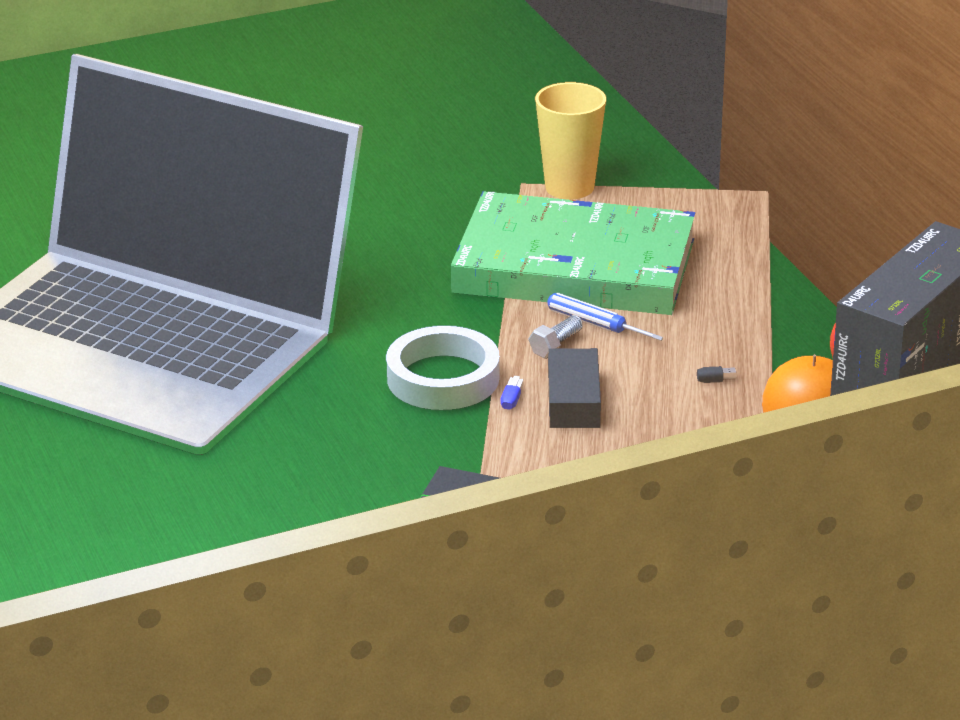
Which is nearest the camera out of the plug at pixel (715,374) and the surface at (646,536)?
surface at (646,536)
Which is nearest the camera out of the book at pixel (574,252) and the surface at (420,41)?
book at pixel (574,252)
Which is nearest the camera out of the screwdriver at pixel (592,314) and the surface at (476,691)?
surface at (476,691)
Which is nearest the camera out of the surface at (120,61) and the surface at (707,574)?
surface at (707,574)
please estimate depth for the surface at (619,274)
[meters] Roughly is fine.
2.4
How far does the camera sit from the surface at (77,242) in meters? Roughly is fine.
2.5
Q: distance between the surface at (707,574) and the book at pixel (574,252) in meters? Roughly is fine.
1.0
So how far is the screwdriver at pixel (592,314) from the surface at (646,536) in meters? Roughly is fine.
0.9
